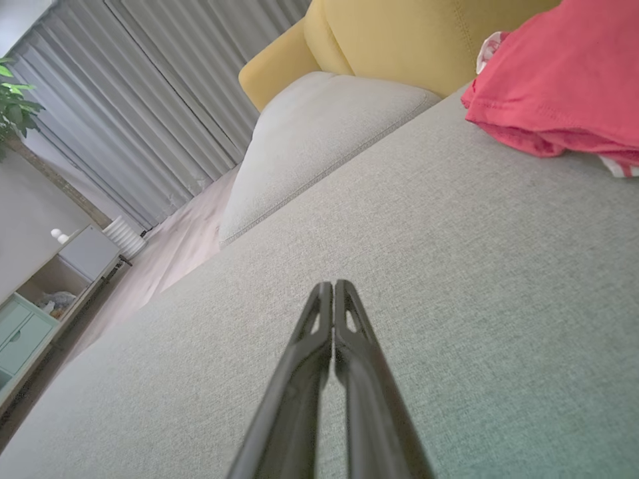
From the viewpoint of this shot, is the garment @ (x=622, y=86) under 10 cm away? No
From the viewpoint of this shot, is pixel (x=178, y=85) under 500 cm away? Yes
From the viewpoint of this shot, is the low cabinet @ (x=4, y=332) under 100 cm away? No
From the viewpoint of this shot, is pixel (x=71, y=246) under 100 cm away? No
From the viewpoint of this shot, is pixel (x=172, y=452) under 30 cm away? Yes
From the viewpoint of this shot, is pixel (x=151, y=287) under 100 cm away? No
